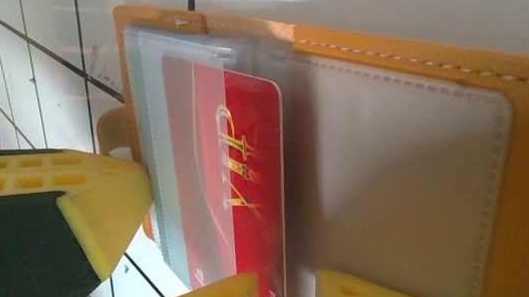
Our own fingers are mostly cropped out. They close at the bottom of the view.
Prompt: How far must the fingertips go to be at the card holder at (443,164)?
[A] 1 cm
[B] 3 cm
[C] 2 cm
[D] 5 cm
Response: D

